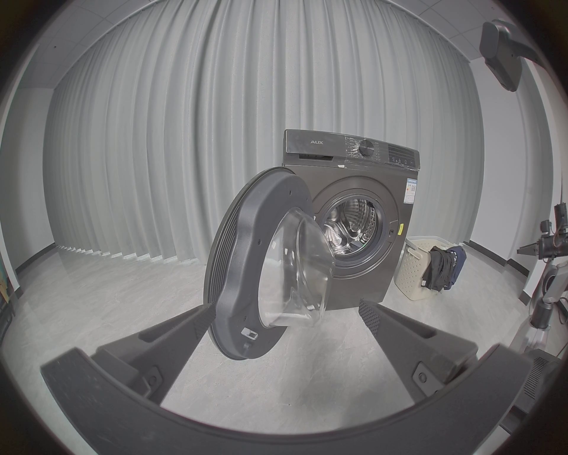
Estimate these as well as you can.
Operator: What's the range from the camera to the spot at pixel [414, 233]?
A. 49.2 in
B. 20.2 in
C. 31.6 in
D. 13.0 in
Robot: A
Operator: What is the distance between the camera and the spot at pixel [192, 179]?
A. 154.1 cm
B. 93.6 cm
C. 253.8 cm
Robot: B
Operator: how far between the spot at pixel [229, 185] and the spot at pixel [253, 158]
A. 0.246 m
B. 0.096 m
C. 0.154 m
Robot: A
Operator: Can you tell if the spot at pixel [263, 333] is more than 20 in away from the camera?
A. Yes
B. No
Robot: B
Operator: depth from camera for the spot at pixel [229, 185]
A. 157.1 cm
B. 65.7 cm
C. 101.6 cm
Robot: C
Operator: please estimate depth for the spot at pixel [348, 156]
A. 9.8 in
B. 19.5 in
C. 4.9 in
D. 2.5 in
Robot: B
